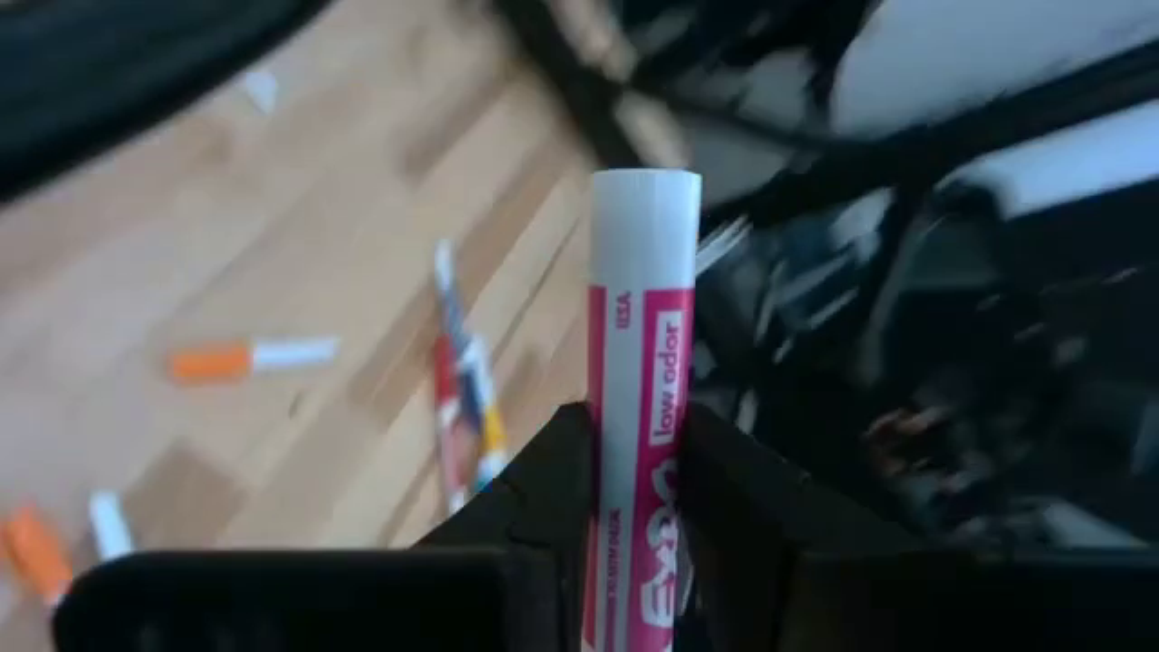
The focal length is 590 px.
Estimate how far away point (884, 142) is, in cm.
49.5
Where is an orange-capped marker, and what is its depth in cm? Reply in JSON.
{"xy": [214, 363], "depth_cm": 30.2}
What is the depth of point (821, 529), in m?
0.062
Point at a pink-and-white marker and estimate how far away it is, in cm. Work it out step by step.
Location: (645, 223)
Endpoints: (591, 408), (681, 413)
Apparent size = sqrt((681 - 591)^2 + (413 - 408)^2) = 90 px
Actual size: about 1.4 cm
Distance = focal length * actual size / apparent size = 590 * 1.4 / 90 = 9.2 cm
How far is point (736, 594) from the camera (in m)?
0.073
